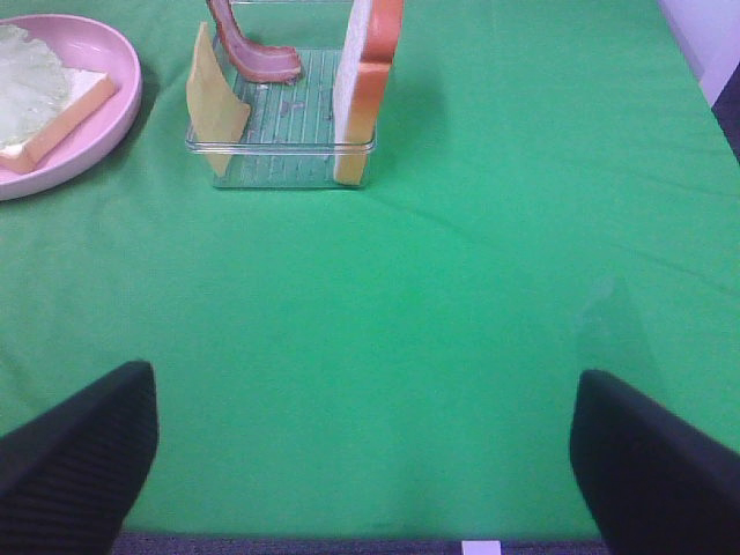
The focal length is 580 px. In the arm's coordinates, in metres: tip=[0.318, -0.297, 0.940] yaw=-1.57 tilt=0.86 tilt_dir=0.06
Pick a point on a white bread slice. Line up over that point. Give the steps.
White bread slice: pixel (374, 29)
Going straight down, the gripper lands at: (385, 506)
Error right in the picture ≈ -0.001 m
Error up in the picture ≈ 0.251 m
Picture right, in the arm's axes = (cos(yaw), sin(yaw)) = (cos(-1.57), sin(-1.57)) = (0.001, -1.000)
Picture up, in the arm's axes = (-sin(yaw), cos(yaw)) = (1.000, 0.001)
Move = error right · picture right + error up · picture up = -0.001 · (0.001, -1.000) + 0.251 · (1.000, 0.001) = (0.251, 0.001) m
New position = tip + move = (0.318, -0.297) + (0.251, 0.001) = (0.569, -0.296) m
Length of the move = √(0.251² + 0.001²) = 0.251 m
Already lined up (within 0.02 m)? 0.251 ≥ 0.02, so no
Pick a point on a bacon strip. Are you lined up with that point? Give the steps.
Bacon strip: pixel (260, 64)
Going straight down, the gripper lands at: (385, 506)
Error right in the picture ≈ -0.103 m
Error up in the picture ≈ 0.358 m
Picture right, in the arm's axes = (cos(yaw), sin(yaw)) = (cos(-1.57), sin(-1.57)) = (0.001, -1.000)
Picture up, in the arm's axes = (-sin(yaw), cos(yaw)) = (1.000, 0.001)
Move = error right · picture right + error up · picture up = -0.103 · (0.001, -1.000) + 0.358 · (1.000, 0.001) = (0.358, 0.103) m
New position = tip + move = (0.318, -0.297) + (0.358, 0.103) = (0.676, -0.194) m
Length of the move = √(0.358² + 0.103²) = 0.373 m
Lined up (within 0.02 m)? 0.373 ≥ 0.02, so no
